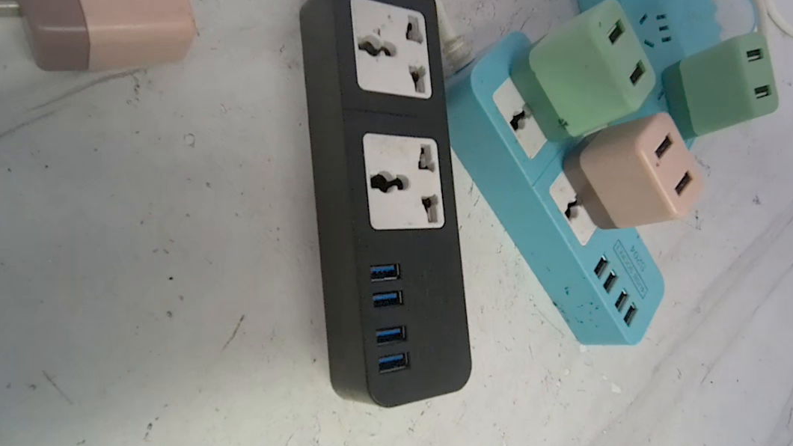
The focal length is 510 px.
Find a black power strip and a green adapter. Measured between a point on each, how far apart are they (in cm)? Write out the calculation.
Black power strip: at (395, 304), depth ≈ 19.0 cm
Green adapter: at (584, 76), depth ≈ 20.8 cm
Difference in the image plane ≈ 11.6 cm
Depth difference = 20.8 - 19.0 = 1.8 cm
Straight-line distance = sqrt(difference in the image plane^2 + depth difference^2) = sqrt(11.6^2 + 1.8^2) = 11.7 cm
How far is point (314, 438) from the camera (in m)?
0.199
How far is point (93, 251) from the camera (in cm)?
16.5
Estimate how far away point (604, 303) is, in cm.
25.5
